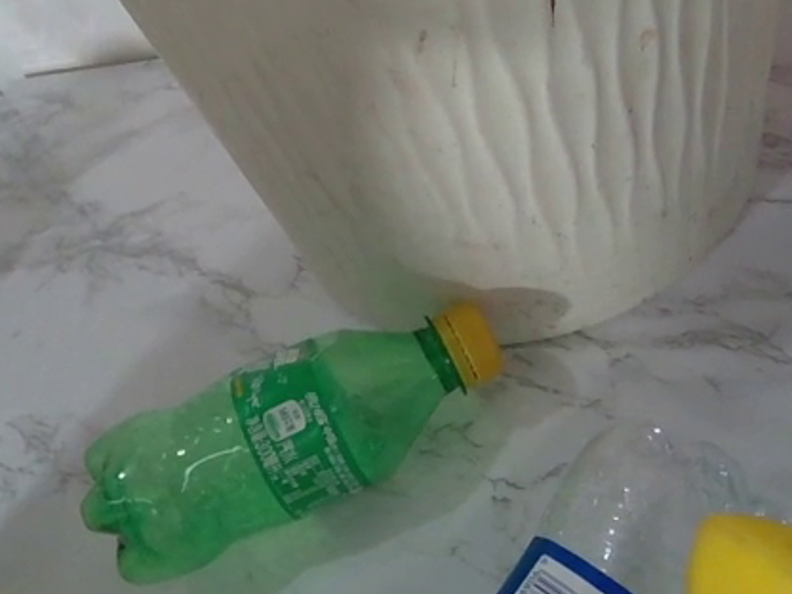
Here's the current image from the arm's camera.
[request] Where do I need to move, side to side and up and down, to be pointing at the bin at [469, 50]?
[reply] In the plane perpendicular to the gripper's axis, the tool must move to align with the bin by 1.5 inches right and 1.6 inches up.
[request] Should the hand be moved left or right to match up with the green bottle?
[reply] Aligning the TCP with the green bottle requires a shift to the left.
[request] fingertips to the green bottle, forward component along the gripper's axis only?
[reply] The axial distance from the jaws to the green bottle is 5.3 inches.
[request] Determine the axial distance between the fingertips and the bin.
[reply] Along the tool axis, the bin sits beyond the tool tip by 5.3 inches.
